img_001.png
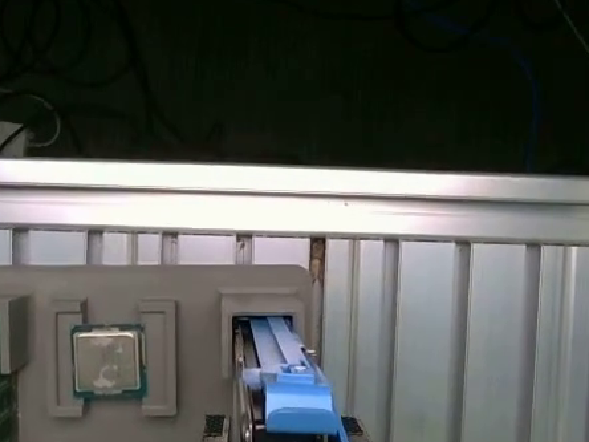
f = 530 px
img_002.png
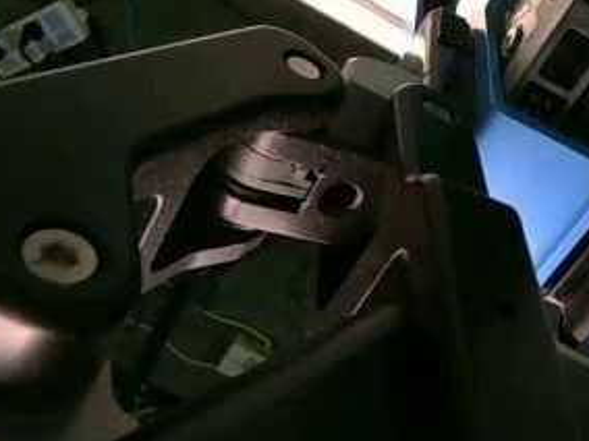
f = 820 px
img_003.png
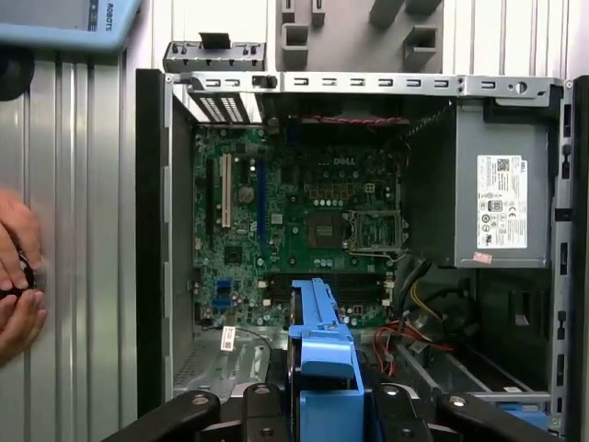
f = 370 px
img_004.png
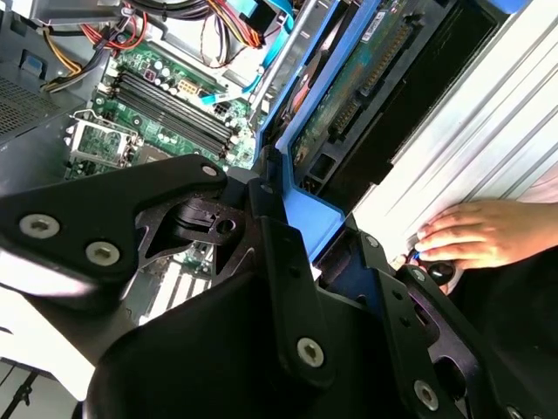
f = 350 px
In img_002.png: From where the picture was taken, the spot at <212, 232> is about 4.3 inches away.
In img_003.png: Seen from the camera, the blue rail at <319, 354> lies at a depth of 4.7 inches.
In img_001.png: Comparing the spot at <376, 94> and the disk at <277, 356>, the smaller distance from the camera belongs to the disk at <277, 356>.
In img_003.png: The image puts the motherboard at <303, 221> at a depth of 17.2 inches.
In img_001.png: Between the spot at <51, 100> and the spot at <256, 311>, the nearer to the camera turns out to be the spot at <256, 311>.
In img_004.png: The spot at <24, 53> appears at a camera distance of 14.2 inches.
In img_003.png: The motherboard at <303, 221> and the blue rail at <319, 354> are 12.6 inches apart.
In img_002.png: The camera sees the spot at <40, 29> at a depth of 56.7 inches.
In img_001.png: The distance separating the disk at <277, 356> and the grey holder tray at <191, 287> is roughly 4.0 inches.
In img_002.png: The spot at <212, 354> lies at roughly 67.8 inches from the camera.
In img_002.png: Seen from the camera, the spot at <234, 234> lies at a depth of 4.4 inches.
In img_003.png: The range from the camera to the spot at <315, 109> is 12.2 inches.
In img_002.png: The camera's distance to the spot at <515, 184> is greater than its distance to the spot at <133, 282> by 2.3 inches.
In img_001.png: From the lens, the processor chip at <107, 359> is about 9.9 inches away.
